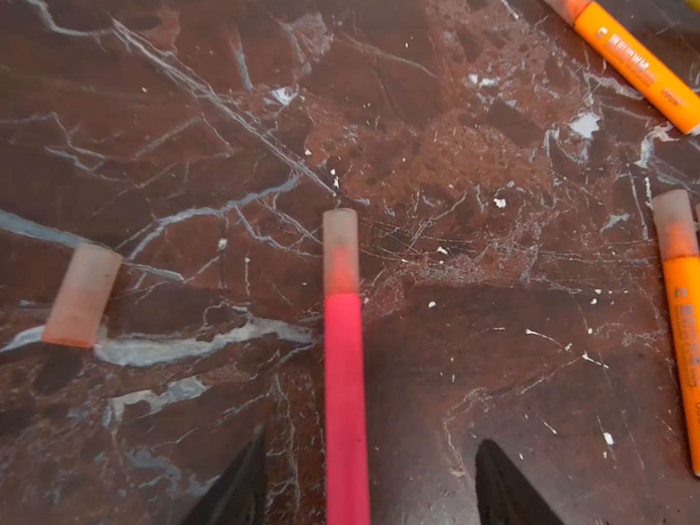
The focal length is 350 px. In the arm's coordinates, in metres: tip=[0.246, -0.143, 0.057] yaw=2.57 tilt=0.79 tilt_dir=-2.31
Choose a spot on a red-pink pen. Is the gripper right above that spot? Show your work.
Red-pink pen: at (347, 479)
Going straight down, the gripper lands at: (351, 441)
Offset right in the image ≈ -0.001 m
Offset up in the image ≈ -0.011 m
Image right, in the arm's axes = (cos(yaw), sin(yaw)) = (cos(2.57), sin(2.57)) = (-0.841, 0.541)
Image up, in the arm's axes = (-sin(yaw), cos(yaw)) = (-0.541, -0.841)
Move = offset right · image right + offset up · image up = -0.001 · (-0.841, 0.541) + (-0.011) · (-0.541, -0.841) = (0.007, 0.009) m
Target = tip + move = (0.246, -0.143) + (0.007, 0.009) = (0.253, -0.134) m
Distance to move = √(0.007² + 0.009²) = 0.011 m
Lined up (within 0.02 m)? 0.011 < 0.02, so yes
